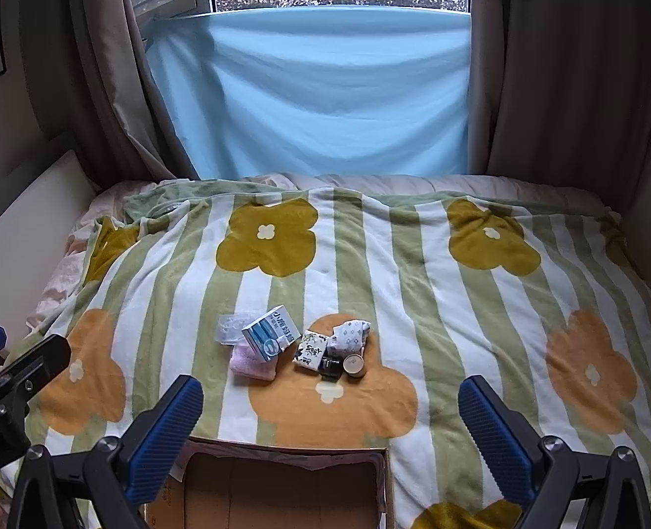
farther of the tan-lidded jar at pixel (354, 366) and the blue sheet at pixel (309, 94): the blue sheet
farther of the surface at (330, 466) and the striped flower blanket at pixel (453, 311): the striped flower blanket at pixel (453, 311)
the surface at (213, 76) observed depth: 86.6cm
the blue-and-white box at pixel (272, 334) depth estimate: 48.7cm
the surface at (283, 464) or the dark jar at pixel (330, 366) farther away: the dark jar at pixel (330, 366)
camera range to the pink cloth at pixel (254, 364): 48.1cm
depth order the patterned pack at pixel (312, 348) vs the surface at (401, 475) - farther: the patterned pack at pixel (312, 348)
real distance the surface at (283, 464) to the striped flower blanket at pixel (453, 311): 40.9cm
